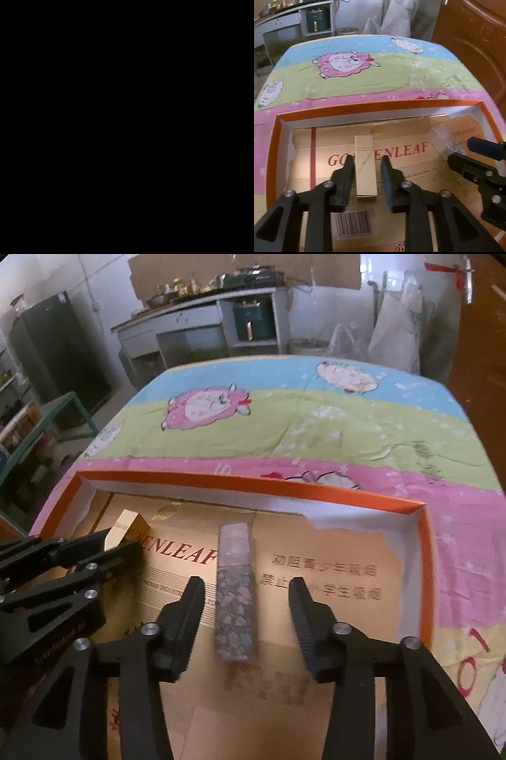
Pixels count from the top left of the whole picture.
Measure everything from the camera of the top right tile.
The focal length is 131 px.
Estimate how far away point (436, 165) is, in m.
0.13
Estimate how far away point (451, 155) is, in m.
0.11
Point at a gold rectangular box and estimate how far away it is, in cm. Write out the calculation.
Position in the image: (366, 168)
Endpoints: (355, 166), (375, 165)
Size in pixels = sqrt((375 - 355)^2 + (166 - 165)^2) = 20 px
Actual size: about 1.8 cm
Depth = focal length * actual size / size in pixels = 131 * 1.8 / 20 = 11.8 cm
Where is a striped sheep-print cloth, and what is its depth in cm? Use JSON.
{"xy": [361, 77], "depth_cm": 20.9}
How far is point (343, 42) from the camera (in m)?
0.29
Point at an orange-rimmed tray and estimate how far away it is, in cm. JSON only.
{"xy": [370, 105], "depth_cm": 13.5}
